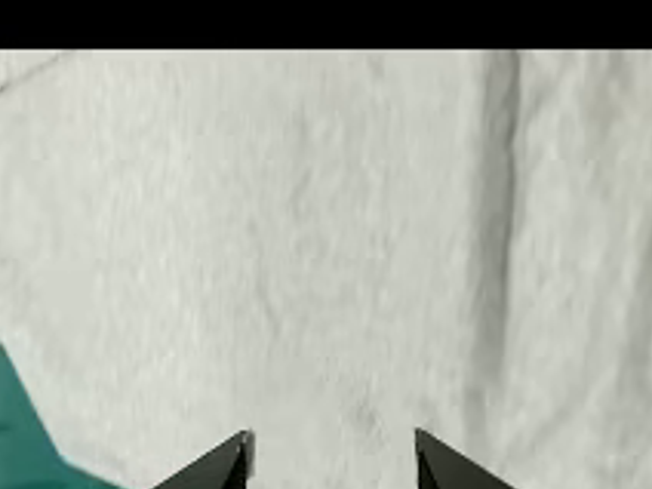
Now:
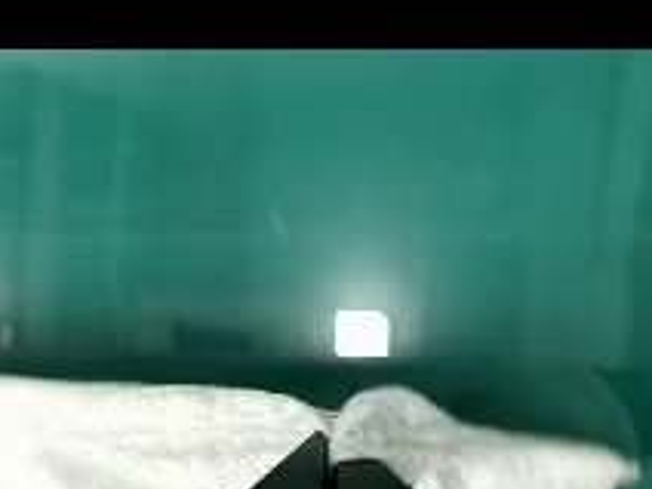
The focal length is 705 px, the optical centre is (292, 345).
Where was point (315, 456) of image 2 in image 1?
on the gripper
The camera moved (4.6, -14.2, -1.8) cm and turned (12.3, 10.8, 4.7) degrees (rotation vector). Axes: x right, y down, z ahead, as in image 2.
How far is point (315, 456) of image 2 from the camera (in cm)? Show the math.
Match in image 1: it moves with the camera, so can't triangulate
Depth by eye ≈ 14.8 cm
